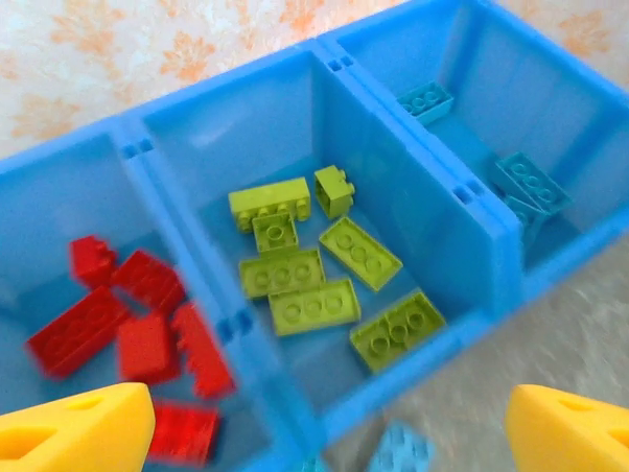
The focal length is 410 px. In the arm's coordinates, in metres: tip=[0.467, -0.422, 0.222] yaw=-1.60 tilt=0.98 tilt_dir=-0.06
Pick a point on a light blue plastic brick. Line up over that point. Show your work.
Light blue plastic brick: pixel (398, 467)
Where the gripper would land: (317, 453)
Offset right in the picture ≈ 0.051 m
Offset up in the picture ≈ -0.006 m
Picture right, in the arm's axes = (cos(yaw), sin(yaw)) = (cos(-1.60), sin(-1.60)) = (-0.029, -1.000)
Picture up, in the arm's axes = (-sin(yaw), cos(yaw)) = (1.000, -0.029)
Move = offset right · picture right + offset up · picture up = 0.051 · (-0.029, -1.000) + (-0.006) · (1.000, -0.029) = (-0.007, -0.051) m
Goal = tip + move = (0.467, -0.422) + (-0.007, -0.051) = (0.460, -0.473) m
Distance to move = √((-0.007)² + (-0.051)²) = 0.051 m
Lined up to begin with (within 0.02 m)? 0.051 ≥ 0.02, so no
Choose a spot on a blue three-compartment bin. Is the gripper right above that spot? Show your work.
Blue three-compartment bin: pixel (143, 178)
Where the gripper would land: (317, 453)
Offset right in the picture ≈ -0.105 m
Offset up in the picture ≈ 0.143 m
Picture right, in the arm's axes = (cos(yaw), sin(yaw)) = (cos(-1.60), sin(-1.60)) = (-0.029, -1.000)
Picture up, in the arm's axes = (-sin(yaw), cos(yaw)) = (1.000, -0.029)
Move = offset right · picture right + offset up · picture up = -0.105 · (-0.029, -1.000) + 0.143 · (1.000, -0.029) = (0.146, 0.101) m
Goal = tip + move = (0.467, -0.422) + (0.146, 0.101) = (0.613, -0.321) m
Distance to move = √(0.146² + 0.101²) = 0.178 m
Lined up (within 0.02 m)? 0.178 ≥ 0.02, so no
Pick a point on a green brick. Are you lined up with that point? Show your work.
Green brick: pixel (373, 263)
Where the gripper would land: (317, 453)
Offset right in the picture ≈ 0.045 m
Offset up in the picture ≈ 0.140 m
Picture right, in the arm's axes = (cos(yaw), sin(yaw)) = (cos(-1.60), sin(-1.60)) = (-0.029, -1.000)
Picture up, in the arm's axes = (-sin(yaw), cos(yaw)) = (1.000, -0.029)
Move = offset right · picture right + offset up · picture up = 0.045 · (-0.029, -1.000) + 0.140 · (1.000, -0.029) = (0.139, -0.049) m
Goal = tip + move = (0.467, -0.422) + (0.139, -0.049) = (0.606, -0.471) m
Distance to move = √(0.139² + (-0.049)²) = 0.147 m
Lined up (within 0.02 m)? 0.147 ≥ 0.02, so no
